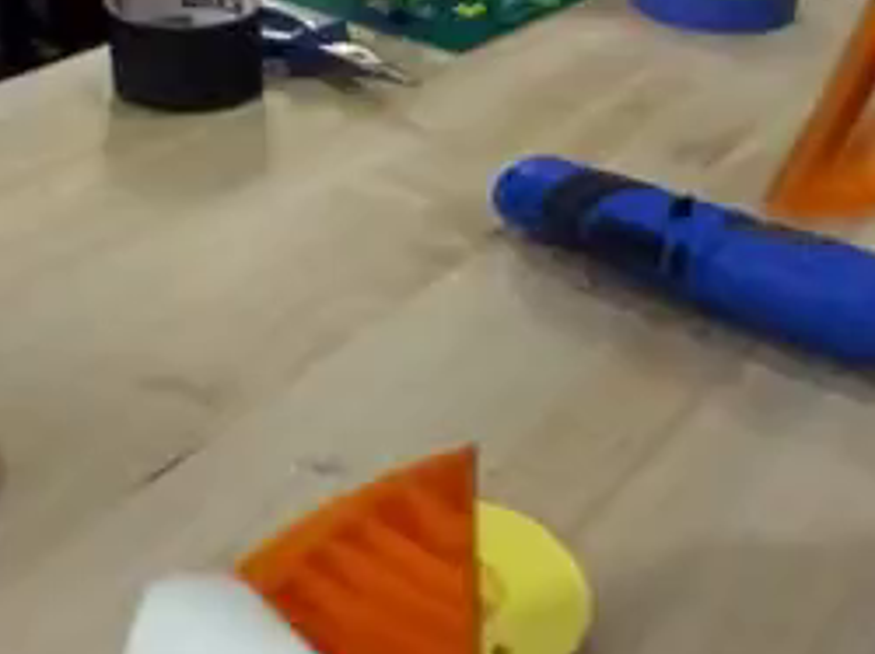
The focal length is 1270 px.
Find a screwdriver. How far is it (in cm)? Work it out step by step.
Position in the image: (778, 278)
Opposite edges: (727, 318), (757, 221)
Apparent size = sqrt((757 - 727)^2 + (318 - 221)^2) = 102 px
Real size ≈ 4.2 cm
Depth = focal length * real size / apparent size = 1270 * 4.2 / 102 = 52.3 cm
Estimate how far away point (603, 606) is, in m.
0.405
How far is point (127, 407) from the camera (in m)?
0.485
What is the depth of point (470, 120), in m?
0.723
